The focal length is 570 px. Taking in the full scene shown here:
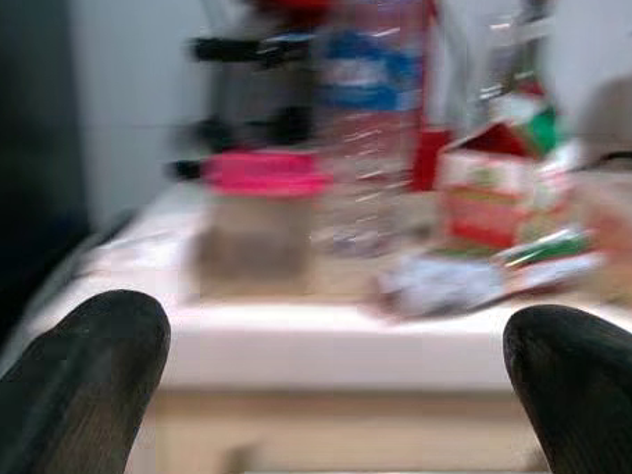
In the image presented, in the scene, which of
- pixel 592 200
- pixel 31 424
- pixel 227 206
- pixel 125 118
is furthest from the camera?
pixel 125 118

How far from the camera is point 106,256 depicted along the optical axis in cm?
37.3

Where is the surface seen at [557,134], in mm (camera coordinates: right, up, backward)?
(162, 68, -391)

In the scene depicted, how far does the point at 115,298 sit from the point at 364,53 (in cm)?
28.7

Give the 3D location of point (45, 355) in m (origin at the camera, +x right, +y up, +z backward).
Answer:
(-0.034, -0.015, -0.070)

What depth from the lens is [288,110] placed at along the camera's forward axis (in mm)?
770

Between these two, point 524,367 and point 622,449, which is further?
point 524,367

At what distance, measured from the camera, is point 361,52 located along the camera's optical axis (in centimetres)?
34.6

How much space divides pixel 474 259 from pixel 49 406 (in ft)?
0.88

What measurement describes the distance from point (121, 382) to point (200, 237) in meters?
0.34

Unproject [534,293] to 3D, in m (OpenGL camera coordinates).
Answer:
(0.125, -0.033, -0.328)

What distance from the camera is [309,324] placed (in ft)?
0.96

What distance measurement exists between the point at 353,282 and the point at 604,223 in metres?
0.15

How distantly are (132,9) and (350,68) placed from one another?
0.56 m

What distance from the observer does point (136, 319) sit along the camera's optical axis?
87 millimetres

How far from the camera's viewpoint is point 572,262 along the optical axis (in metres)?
0.32

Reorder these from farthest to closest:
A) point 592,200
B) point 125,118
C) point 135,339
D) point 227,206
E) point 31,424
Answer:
1. point 125,118
2. point 592,200
3. point 227,206
4. point 135,339
5. point 31,424

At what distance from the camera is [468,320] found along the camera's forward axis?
300 mm

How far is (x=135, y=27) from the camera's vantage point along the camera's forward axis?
0.80 metres

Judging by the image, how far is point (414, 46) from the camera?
14.06 inches

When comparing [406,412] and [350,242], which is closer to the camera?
[406,412]

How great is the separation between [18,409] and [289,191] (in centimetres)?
24.0

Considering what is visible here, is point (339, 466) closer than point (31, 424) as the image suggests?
No
